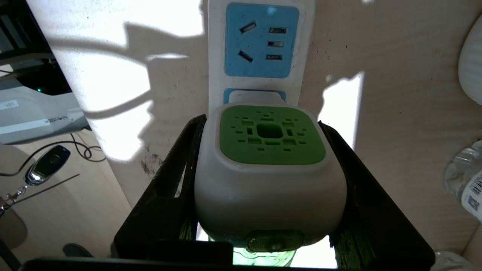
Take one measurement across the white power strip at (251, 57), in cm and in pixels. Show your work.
Physical size ≈ 6.1 cm
Edge pixels: (208, 57), (306, 57)
Size in pixels = 306 - 208 = 98 px
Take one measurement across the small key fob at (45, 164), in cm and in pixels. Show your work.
Physical size ≈ 2.8 cm
Edge pixels: (40, 158), (54, 174)
Size in pixels = sqrt((54 - 40)^2 + (174 - 158)^2) = 21 px
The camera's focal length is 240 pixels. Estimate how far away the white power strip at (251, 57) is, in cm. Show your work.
Depth = focal length * physical size / size in pixels = 240 * 6.1 / 98 = 14.9 cm
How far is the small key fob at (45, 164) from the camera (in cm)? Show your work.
Depth = focal length * physical size / size in pixels = 240 * 2.8 / 21 = 32.0 cm
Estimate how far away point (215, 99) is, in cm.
16.4
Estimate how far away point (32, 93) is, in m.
0.69
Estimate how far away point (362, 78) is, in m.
0.17
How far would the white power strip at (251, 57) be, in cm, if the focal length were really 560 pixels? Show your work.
Depth = focal length * physical size / size in pixels = 560 * 6.1 / 98 = 34.9 cm
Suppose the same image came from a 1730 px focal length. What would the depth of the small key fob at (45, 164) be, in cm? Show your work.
Depth = focal length * physical size / size in pixels = 1730 * 2.8 / 21 = 230.7 cm
